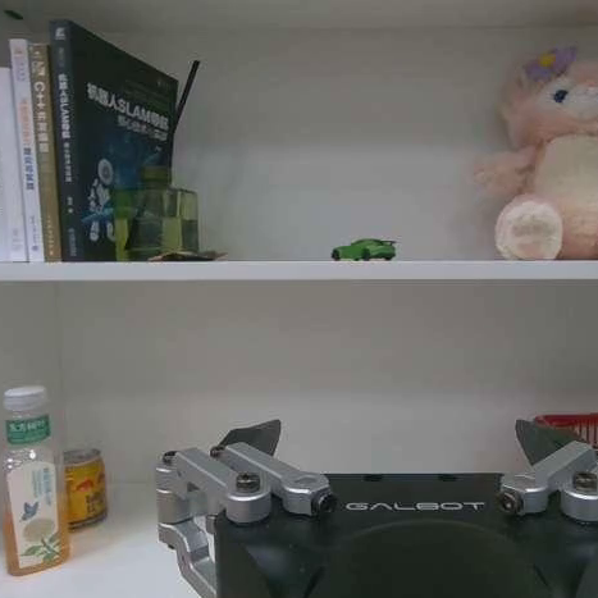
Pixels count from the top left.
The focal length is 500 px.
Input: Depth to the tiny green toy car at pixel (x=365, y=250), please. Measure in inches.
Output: 21.7 in.
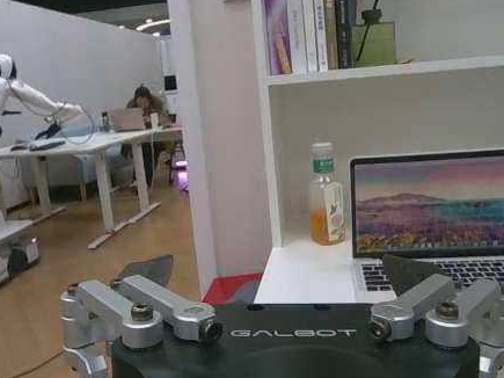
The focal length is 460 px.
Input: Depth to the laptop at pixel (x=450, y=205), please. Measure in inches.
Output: 28.7 in.
